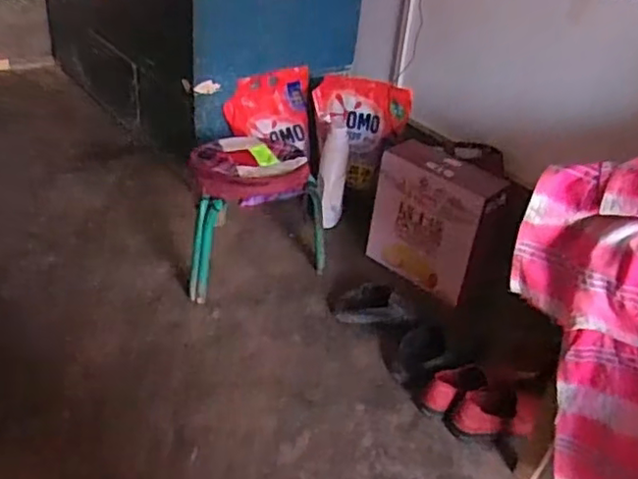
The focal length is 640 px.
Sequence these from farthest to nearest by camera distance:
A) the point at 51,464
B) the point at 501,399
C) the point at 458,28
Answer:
the point at 458,28 → the point at 501,399 → the point at 51,464

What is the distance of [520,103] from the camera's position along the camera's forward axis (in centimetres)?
153.4

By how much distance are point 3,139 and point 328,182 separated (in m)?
1.171

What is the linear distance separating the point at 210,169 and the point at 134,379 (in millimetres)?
476

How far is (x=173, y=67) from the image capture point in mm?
2021

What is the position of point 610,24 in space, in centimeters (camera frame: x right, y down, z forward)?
(60.3, -44.6, 132.6)

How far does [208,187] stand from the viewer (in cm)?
141.0

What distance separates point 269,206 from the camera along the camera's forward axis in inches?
70.52

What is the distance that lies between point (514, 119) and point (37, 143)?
1531mm

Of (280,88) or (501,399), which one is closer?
(501,399)

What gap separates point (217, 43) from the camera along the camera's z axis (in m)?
1.678

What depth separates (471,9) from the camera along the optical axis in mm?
1514

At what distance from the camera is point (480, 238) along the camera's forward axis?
145.0 cm

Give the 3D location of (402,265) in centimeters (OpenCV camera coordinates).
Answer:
(20.8, 6.4, 158.4)

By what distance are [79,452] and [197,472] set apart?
0.688ft

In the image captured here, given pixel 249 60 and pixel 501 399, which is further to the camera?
pixel 249 60

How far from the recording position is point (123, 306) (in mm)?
1451

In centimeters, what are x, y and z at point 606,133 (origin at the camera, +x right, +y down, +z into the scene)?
(63.3, -23.3, 141.2)

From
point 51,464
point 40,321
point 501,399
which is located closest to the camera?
point 51,464

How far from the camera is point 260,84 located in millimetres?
1792

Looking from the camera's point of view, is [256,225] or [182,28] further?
[182,28]

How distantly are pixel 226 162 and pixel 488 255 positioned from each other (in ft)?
2.055

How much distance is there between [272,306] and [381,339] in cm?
26.4
